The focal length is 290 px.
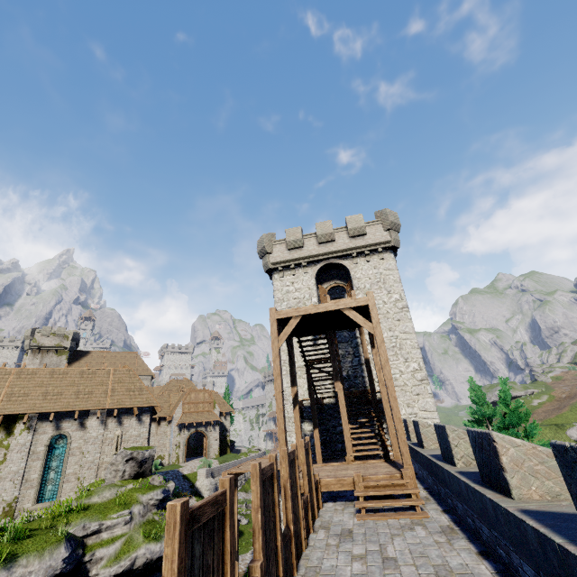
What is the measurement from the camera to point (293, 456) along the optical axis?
6492mm

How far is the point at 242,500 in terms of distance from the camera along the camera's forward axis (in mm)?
27703

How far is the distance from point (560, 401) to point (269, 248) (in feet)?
227

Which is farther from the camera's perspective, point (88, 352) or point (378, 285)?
point (88, 352)

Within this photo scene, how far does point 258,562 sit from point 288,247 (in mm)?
21198

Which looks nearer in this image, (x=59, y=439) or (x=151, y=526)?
(x=151, y=526)

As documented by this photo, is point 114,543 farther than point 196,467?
No

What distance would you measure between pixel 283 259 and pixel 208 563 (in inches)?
852

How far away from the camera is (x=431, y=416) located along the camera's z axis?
17766mm

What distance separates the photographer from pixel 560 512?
3969 mm

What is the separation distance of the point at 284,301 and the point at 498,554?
18.7m

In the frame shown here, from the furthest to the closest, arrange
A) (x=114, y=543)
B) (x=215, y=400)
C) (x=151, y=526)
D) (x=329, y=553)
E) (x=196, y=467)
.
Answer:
1. (x=215, y=400)
2. (x=196, y=467)
3. (x=151, y=526)
4. (x=114, y=543)
5. (x=329, y=553)

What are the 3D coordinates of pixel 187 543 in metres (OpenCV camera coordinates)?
(-0.85, 2.12, 2.40)

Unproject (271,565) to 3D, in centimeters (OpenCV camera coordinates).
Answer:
(-25, 410, 427)

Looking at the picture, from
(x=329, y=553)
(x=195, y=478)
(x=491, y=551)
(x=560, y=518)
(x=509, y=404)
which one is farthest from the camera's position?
(x=195, y=478)

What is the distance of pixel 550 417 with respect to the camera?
4928 cm

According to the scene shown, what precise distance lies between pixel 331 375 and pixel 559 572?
12.2 metres

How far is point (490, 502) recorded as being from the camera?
482 centimetres

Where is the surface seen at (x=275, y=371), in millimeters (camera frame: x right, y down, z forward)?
(-486, 3098, 10719)

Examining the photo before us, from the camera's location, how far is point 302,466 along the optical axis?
7543 millimetres

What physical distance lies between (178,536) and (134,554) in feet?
56.7

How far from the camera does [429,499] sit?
8594 mm

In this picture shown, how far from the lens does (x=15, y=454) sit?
17.8 metres
